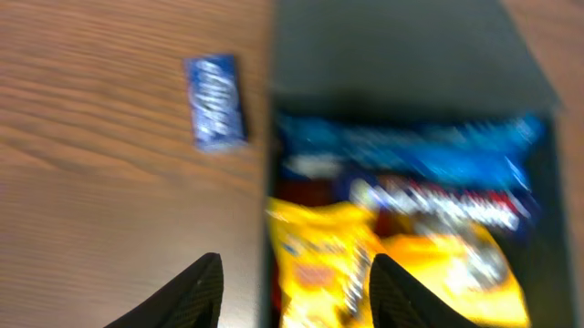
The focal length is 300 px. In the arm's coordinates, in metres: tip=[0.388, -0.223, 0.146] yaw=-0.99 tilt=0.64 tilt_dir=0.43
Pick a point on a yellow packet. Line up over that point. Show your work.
Yellow packet: pixel (325, 241)
Going straight down, the gripper lands at: (275, 244)
Error right in the image ≈ 0.031 m
Error up in the image ≈ 0.001 m
Image right, in the arm's axes = (cos(yaw), sin(yaw)) = (cos(-0.99), sin(-0.99)) = (0.549, -0.836)
Image up, in the arm's axes = (-sin(yaw), cos(yaw)) = (0.836, 0.549)
Move = error right * image right + error up * image up = 0.031 * (0.549, -0.836) + 0.001 * (0.836, 0.549) = (0.018, -0.025) m
New position = tip + move = (0.388, -0.223) + (0.018, -0.025) = (0.406, -0.248) m
Distance to move = sqrt(0.018^2 + (-0.025)^2) = 0.031 m
Lined up before the move (within 0.02 m)? 0.031 >= 0.02, so no
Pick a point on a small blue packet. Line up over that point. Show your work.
Small blue packet: pixel (213, 95)
Going straight down, the gripper lands at: (275, 244)
Error right in the image ≈ -0.049 m
Error up in the image ≈ 0.111 m
Image right, in the arm's axes = (cos(yaw), sin(yaw)) = (cos(-0.99), sin(-0.99)) = (0.549, -0.836)
Image up, in the arm's axes = (-sin(yaw), cos(yaw)) = (0.836, 0.549)
Move = error right * image right + error up * image up = -0.049 * (0.549, -0.836) + 0.111 * (0.836, 0.549) = (0.066, 0.102) m
New position = tip + move = (0.388, -0.223) + (0.066, 0.102) = (0.454, -0.121) m
Distance to move = sqrt(0.066^2 + 0.102^2) = 0.121 m
Lined up before the move (within 0.02 m)? 0.121 >= 0.02, so no
